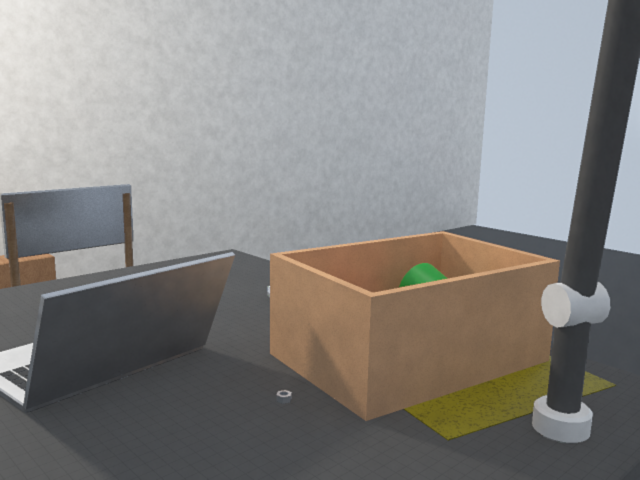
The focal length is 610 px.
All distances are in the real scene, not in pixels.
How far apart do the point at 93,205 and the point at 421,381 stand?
1546mm

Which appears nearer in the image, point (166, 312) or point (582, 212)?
point (582, 212)

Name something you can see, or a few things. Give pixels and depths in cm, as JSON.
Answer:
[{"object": "laptop", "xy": [113, 331], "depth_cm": 84.2}]

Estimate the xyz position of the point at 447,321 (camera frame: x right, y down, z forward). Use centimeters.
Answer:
(17.8, 11.4, 85.4)

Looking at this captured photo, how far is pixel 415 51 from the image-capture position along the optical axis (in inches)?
200.82

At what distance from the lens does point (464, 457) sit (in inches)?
28.67

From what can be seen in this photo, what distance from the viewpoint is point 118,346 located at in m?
0.87

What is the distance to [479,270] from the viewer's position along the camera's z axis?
3.607ft

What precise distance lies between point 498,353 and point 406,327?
8.07 inches

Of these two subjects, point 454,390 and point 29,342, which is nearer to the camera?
point 454,390

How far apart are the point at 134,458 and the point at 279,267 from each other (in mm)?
358

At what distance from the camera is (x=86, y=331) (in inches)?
31.62

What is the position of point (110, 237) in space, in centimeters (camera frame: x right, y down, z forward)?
(-72.6, -0.9, 212.4)

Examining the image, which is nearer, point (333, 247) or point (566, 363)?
point (566, 363)

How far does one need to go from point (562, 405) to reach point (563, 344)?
80 mm

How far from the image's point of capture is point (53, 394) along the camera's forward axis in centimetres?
82.6

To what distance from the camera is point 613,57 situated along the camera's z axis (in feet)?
2.16

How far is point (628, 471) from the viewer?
2.327ft
